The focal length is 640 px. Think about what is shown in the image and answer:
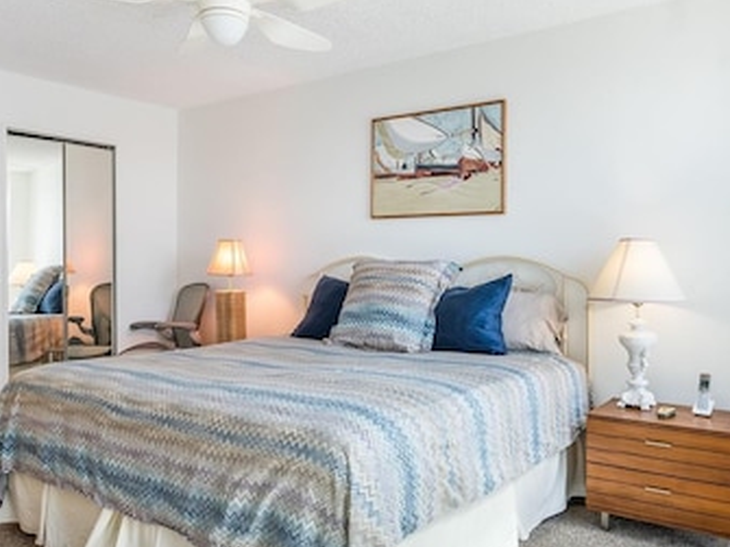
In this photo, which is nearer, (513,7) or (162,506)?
(162,506)

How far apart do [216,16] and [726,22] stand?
2.29 m

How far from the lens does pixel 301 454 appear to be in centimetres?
181

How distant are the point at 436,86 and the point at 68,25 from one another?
2044 mm

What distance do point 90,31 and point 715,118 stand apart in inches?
129

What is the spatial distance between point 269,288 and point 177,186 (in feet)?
4.49

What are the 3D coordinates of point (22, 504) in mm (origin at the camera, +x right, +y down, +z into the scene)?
(-1437, 979, 2829)

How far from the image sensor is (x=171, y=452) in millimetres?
2130

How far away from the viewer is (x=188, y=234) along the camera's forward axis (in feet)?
17.8

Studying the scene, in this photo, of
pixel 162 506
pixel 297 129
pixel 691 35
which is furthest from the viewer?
pixel 297 129

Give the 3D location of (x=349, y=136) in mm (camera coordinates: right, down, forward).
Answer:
(-90, -922, 4320)

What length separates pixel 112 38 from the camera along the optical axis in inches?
147

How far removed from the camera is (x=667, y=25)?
3.02 metres

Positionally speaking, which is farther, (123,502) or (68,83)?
(68,83)

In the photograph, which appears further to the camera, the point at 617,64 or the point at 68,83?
the point at 68,83

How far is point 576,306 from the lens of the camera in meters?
3.32

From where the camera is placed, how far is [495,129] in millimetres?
3595

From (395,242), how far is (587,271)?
1279mm

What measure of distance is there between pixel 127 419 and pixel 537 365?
1.71 meters

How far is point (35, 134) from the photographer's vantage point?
462 cm

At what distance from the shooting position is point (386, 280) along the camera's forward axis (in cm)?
347

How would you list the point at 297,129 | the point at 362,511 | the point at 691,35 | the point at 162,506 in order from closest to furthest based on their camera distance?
the point at 362,511 < the point at 162,506 < the point at 691,35 < the point at 297,129

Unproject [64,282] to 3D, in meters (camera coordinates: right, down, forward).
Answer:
(-2.15, 0.06, 4.80)
